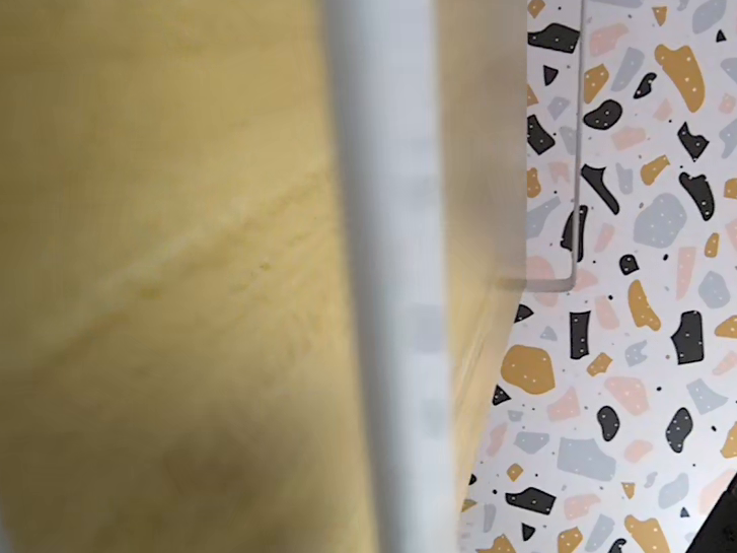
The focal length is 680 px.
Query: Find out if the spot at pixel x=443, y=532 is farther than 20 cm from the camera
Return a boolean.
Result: False
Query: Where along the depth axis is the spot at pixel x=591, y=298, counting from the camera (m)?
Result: Roughly 0.739 m
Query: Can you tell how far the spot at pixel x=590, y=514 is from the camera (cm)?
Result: Roughly 75.3 cm
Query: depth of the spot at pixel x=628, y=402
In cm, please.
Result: Roughly 73.4 cm
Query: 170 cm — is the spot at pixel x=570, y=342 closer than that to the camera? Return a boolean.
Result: True
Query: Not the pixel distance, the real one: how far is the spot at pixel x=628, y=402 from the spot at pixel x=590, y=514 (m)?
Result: Roughly 0.133 m
